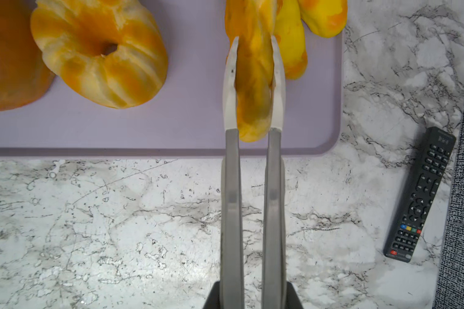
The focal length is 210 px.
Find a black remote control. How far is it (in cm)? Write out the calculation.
Location: (423, 182)
Opposite edges: (404, 189), (432, 200)
Size in the image = √((432 − 404)² + (200 − 189)²) = 30 px
Real size ≈ 4.3 cm
Depth = focal length × real size / size in the image = 210 × 4.3 / 30 = 30.1 cm
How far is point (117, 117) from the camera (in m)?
0.200
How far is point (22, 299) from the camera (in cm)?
19.3
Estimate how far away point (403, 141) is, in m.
0.286
